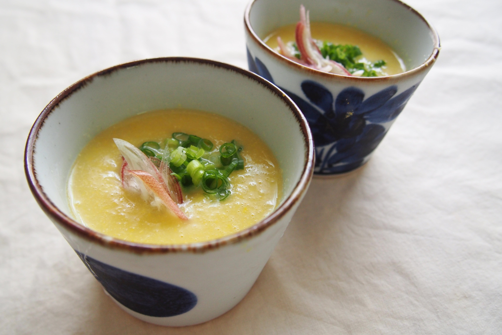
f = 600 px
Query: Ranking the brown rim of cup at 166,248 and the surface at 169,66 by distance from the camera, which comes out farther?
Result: That would be the surface at 169,66.
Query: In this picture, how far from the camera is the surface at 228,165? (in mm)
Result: Its depth is about 214 millimetres.
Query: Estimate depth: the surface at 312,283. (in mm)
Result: Around 218 millimetres.
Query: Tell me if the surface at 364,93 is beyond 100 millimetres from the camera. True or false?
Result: True
